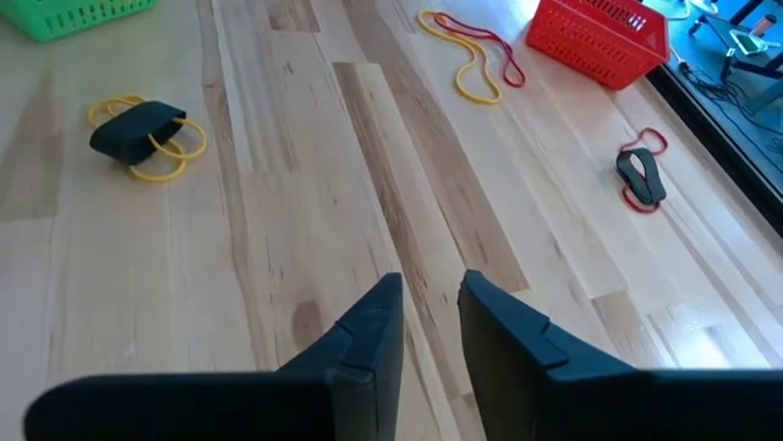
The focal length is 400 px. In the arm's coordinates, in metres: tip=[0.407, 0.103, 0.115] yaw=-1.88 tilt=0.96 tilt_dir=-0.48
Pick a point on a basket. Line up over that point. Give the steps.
Basket: pixel (604, 36)
Going straight down, the gripper lands at: (360, 380)
Error right in the image ≈ 0.228 m
Error up in the image ≈ 0.342 m
Image right, in the arm's axes = (cos(yaw), sin(yaw)) = (cos(-1.88), sin(-1.88)) = (-0.304, -0.953)
Image up, in the arm's axes = (-sin(yaw), cos(yaw)) = (0.953, -0.304)
Move = error right × image right + error up × image up = 0.228 × (-0.304, -0.953) + 0.342 × (0.953, -0.304) = (0.257, -0.321) m
Target = tip + move = (0.407, 0.103) + (0.257, -0.321) = (0.664, -0.218) m
Distance to move = √(0.257² + (-0.321)²) = 0.411 m
Lined up to begin with (within 0.02 m)? 0.411 ≥ 0.02, so no
